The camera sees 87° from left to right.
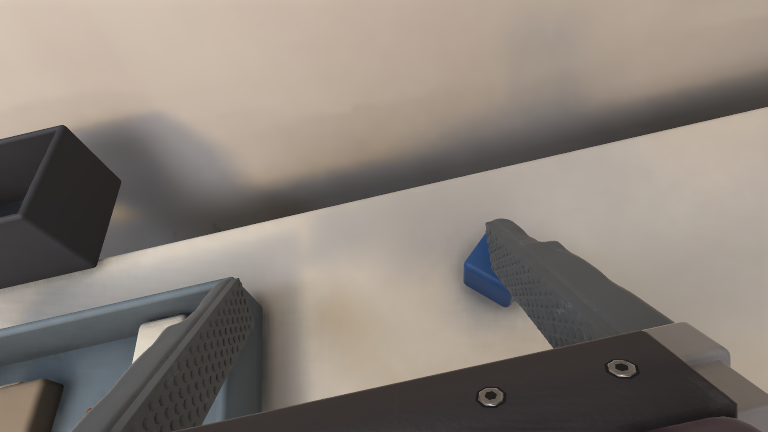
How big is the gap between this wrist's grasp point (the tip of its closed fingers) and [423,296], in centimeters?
5.6

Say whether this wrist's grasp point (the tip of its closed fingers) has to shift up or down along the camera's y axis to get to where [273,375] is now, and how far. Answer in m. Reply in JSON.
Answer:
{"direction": "down", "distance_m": 0.057}

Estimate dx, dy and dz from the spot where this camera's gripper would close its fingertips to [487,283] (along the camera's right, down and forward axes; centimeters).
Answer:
(6.0, 0.8, 2.2)

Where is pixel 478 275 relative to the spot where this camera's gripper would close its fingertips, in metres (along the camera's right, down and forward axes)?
(0.055, 0.004, 0.023)

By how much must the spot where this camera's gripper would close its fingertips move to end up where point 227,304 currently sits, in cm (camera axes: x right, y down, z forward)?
(-5.5, 0.9, -2.1)

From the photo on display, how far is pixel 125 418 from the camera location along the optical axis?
0.10 metres

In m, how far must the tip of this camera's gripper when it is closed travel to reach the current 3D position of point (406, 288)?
0.05

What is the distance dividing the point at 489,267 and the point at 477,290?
0.067ft

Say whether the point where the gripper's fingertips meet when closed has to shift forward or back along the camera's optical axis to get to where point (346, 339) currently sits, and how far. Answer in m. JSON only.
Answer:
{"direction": "forward", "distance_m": 0.035}

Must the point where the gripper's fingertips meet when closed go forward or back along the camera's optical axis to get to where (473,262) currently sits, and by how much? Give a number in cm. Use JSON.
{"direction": "forward", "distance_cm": 2.4}

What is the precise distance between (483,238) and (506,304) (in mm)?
36

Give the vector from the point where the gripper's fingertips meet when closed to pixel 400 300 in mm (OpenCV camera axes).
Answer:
(17, 21, 44)

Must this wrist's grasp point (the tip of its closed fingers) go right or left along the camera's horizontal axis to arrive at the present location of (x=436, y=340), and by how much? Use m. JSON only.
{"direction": "right", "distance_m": 0.035}

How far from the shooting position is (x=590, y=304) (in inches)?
3.94

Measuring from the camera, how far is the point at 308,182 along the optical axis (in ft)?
1.50

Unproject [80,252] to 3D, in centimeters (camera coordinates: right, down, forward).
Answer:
(-19.4, 2.3, 26.1)

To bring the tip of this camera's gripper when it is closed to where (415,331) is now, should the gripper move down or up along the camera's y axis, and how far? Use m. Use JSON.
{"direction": "down", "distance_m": 0.035}

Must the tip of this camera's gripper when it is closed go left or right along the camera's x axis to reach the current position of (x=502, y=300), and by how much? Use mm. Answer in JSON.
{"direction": "right", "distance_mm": 68}

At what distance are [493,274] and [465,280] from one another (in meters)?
0.02

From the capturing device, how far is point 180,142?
0.39 meters
